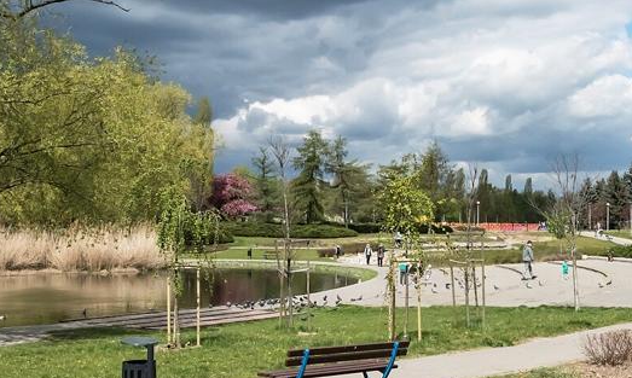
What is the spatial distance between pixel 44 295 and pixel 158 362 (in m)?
19.6

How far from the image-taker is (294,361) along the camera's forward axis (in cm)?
875

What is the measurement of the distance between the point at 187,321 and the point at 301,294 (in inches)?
464

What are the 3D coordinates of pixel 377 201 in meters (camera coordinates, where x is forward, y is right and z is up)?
(15.71, 1.17, -0.23)

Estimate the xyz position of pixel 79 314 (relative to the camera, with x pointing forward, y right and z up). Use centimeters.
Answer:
(2560, -711, -378)

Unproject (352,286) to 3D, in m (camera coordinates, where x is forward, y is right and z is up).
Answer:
(32.77, 1.43, -3.85)

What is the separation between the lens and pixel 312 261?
52.2m

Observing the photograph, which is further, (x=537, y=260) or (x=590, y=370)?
(x=537, y=260)

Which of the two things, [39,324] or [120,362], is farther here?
[39,324]

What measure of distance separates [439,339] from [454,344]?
62 cm

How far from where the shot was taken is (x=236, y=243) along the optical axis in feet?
231

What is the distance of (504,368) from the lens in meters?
11.4

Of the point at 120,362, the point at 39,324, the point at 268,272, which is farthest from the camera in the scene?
the point at 268,272

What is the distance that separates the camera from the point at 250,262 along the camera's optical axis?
2018 inches

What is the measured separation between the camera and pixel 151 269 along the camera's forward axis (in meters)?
41.0

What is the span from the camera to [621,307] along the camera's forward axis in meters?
21.9

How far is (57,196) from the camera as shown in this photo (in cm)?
1922

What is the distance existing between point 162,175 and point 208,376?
8651 mm

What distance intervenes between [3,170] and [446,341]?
10461mm

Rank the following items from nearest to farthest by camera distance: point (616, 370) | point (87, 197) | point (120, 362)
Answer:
point (616, 370) → point (120, 362) → point (87, 197)

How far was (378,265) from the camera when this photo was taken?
48.9 m

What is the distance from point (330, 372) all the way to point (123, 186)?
38.0 feet

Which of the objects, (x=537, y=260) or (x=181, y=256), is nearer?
(x=181, y=256)
